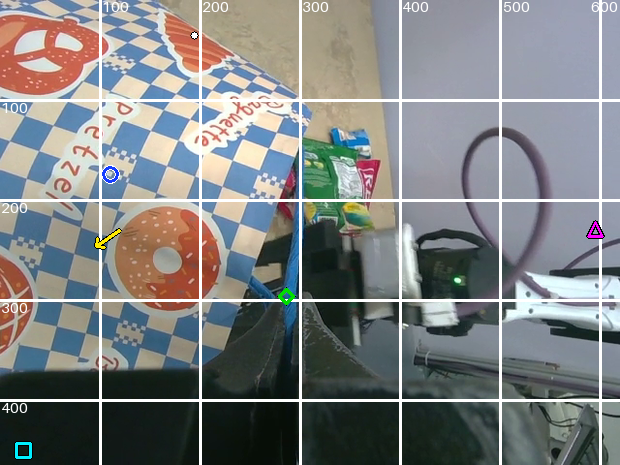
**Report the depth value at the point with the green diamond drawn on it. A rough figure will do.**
0.13 m

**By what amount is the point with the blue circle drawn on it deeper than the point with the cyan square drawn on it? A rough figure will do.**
0.12 m

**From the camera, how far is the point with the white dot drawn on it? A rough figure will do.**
0.20 m

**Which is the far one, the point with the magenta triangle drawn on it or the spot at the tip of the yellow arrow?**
the point with the magenta triangle drawn on it

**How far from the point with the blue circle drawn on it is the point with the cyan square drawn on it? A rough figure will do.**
0.14 m

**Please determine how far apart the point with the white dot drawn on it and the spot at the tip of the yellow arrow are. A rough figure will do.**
0.12 m

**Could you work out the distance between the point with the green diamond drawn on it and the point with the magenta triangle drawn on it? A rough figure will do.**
0.79 m

